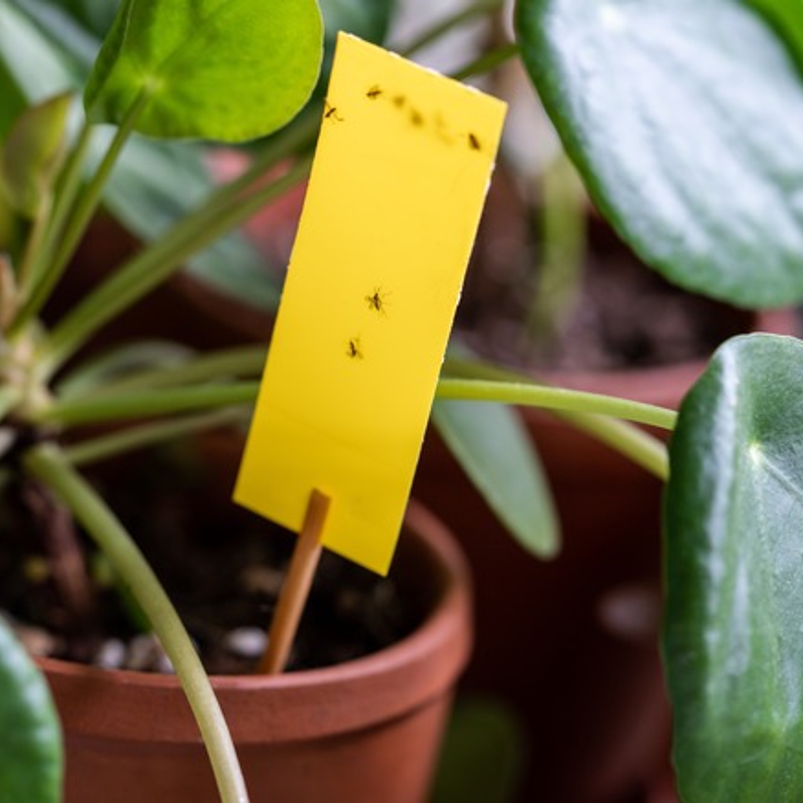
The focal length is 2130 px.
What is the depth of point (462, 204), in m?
0.41
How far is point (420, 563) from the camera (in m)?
0.52
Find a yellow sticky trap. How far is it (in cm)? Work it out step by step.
Pixel: (369, 297)
Edge pixels: (325, 543), (417, 66)
Size in pixels = √((417 − 325)² + (543 − 66)²) = 486 px
Real size ≈ 9.7 cm
Depth = focal length × real size ÷ size in pixels = 2130 × 9.7 ÷ 486 = 42.5 cm
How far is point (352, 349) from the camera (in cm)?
43.1
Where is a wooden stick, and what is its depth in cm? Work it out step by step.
Pixel: (296, 585)
Edge pixels: (270, 673), (323, 494)
Size in pixels = √((323 − 270)² + (673 − 494)²) = 187 px
Real size ≈ 4.0 cm
Depth = focal length × real size ÷ size in pixels = 2130 × 4.0 ÷ 187 = 45.6 cm
